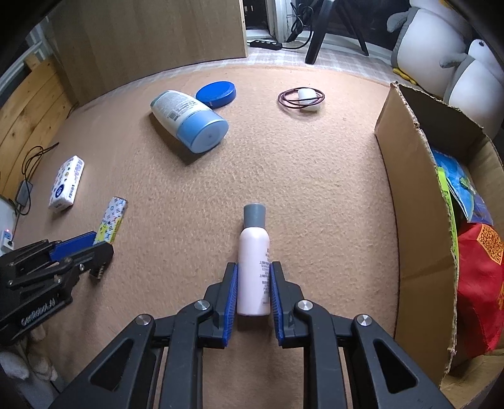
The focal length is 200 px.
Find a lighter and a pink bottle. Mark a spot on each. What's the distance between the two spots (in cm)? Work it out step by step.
Lighter: at (112, 220), depth ≈ 15.0 cm
Pink bottle: at (253, 267), depth ≈ 11.1 cm
Difference in the image plane ≈ 13.7 cm
Depth difference = 15.0 − 11.1 = 3.9 cm
Distance = √(difference in the image plane² + depth difference²) = √(13.7² + 3.9²) = 14.2 cm
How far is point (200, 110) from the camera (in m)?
0.159
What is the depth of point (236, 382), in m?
0.099
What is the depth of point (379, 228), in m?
0.127
